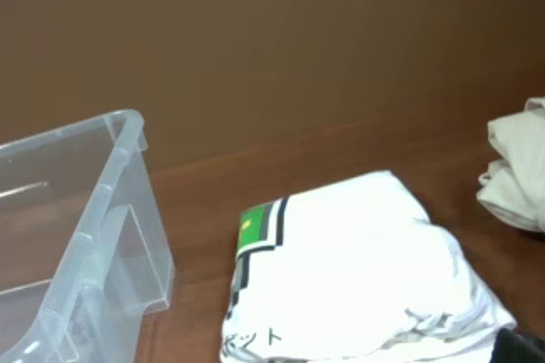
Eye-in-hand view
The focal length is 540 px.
**Question:** Would you need to slide right to line up with the container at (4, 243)?
**Answer:** No.

**Question:** Suppose you drive the end effector forward by 200 millimeters. Would you still come up short of the container?
**Answer:** Yes.

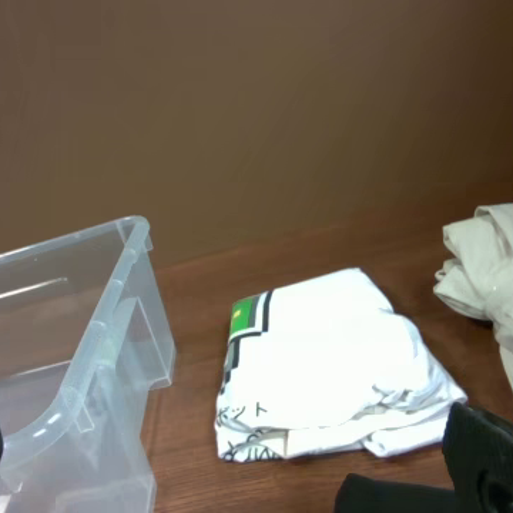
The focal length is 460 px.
**Question:** Would you need to slide right to line up with the container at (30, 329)?
**Answer:** No.

**Question:** Suppose you drive the end effector forward by 230 millimeters. Would you still come up short of the container?
**Answer:** Yes.

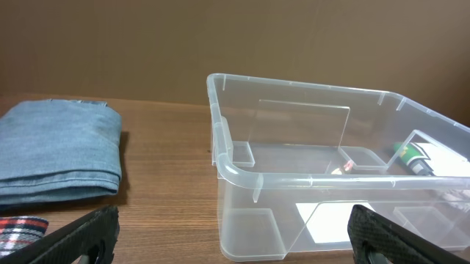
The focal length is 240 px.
**Question:** Would you need to slide right to line up with the blue garment at (61, 133)?
**Answer:** No.

**Question:** Suppose you drive the end effector forward by 170 millimeters. Would you still come up short of the blue garment at (61, 133)?
**Answer:** Yes.

